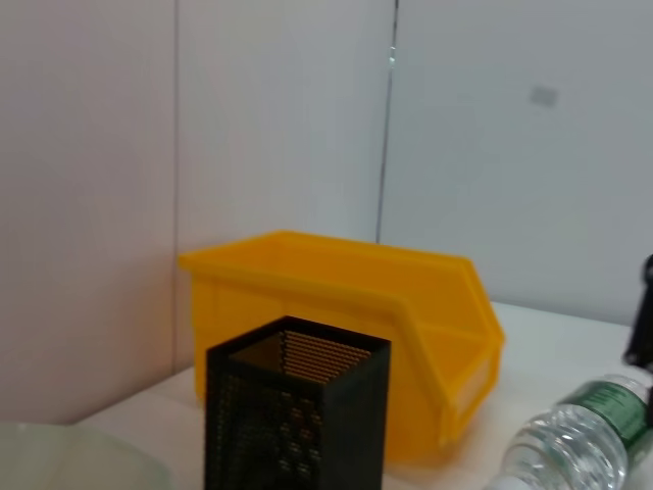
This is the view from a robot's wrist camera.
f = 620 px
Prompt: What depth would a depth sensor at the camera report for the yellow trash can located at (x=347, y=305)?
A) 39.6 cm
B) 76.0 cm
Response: A

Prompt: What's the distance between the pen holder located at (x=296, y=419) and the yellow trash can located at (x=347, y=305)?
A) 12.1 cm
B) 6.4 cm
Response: A

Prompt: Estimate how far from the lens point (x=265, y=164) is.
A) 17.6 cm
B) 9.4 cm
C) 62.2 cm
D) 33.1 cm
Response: C

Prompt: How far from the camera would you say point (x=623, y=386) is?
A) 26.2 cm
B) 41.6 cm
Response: B

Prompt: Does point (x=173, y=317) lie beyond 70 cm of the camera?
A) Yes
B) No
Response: B

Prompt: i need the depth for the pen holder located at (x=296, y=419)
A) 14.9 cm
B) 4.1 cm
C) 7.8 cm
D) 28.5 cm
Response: D

